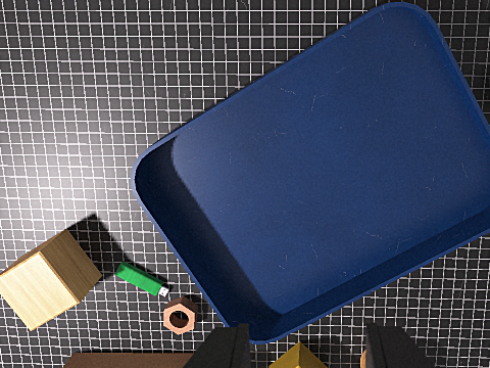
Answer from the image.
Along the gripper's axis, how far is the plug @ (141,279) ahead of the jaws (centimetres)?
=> 32.6
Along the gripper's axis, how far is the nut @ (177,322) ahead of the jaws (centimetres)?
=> 32.5
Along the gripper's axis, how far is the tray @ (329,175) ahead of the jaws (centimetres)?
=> 32.9
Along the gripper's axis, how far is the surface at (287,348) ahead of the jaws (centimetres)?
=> 32.8
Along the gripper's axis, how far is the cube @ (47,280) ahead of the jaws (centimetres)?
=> 28.6
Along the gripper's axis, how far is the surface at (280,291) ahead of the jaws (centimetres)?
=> 32.7
